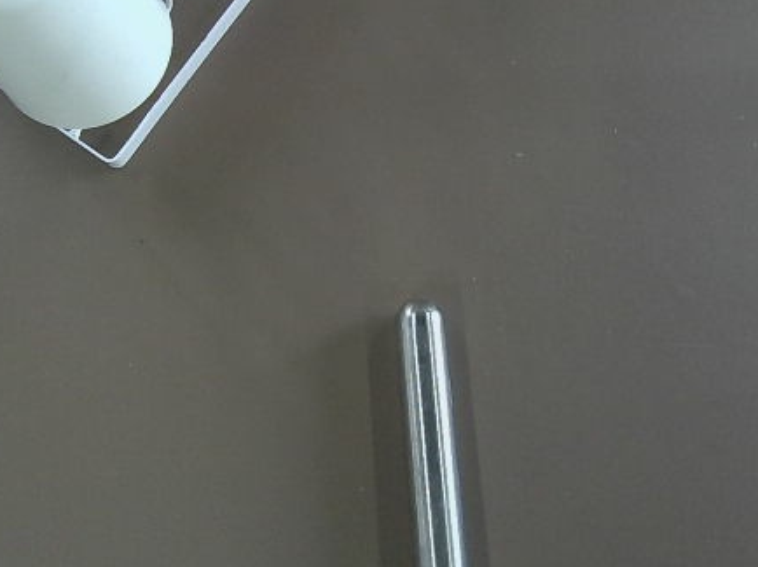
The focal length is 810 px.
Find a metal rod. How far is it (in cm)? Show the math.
Position in the image: (437, 508)
Edge pixels: (411, 466), (456, 462)
Size in pixels = √((456 − 411)² + (466 − 462)²) = 45 px
True size ≈ 2.1 cm
Distance from the camera = focal length × true size ÷ size in pixels = 810 × 2.1 ÷ 45 = 37.8 cm
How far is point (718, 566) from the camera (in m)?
0.382
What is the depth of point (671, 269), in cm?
40.4
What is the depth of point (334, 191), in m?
0.410
